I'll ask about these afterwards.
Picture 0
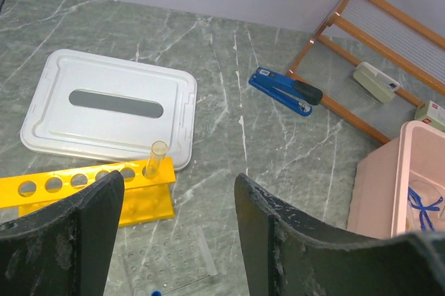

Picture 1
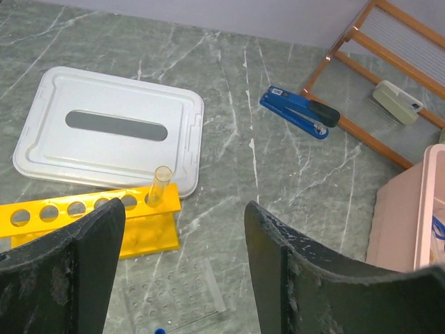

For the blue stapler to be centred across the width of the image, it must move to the left.
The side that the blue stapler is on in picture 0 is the right.
